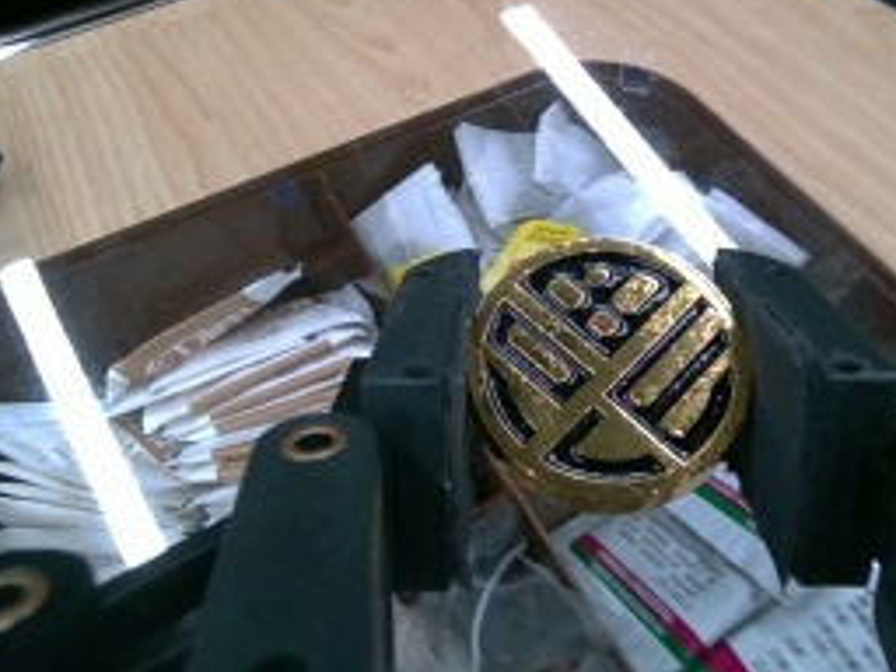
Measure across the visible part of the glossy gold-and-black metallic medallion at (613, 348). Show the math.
Physical size ≈ 3.2 cm
Edge pixels: (594, 508), (627, 244)
Apparent size = √((627 − 594)² + (508 − 244)²) = 266 px
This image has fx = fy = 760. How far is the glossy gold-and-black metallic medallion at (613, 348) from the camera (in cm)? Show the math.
Depth = focal length × physical size ÷ apparent size = 760 × 3.2 ÷ 266 = 9.1 cm
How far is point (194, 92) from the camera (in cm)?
36.4
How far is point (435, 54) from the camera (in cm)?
38.6
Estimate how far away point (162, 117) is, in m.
0.35
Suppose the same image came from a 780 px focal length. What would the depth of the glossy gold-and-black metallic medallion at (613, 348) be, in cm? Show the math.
Depth = focal length × physical size ÷ apparent size = 780 × 3.2 ÷ 266 = 9.4 cm
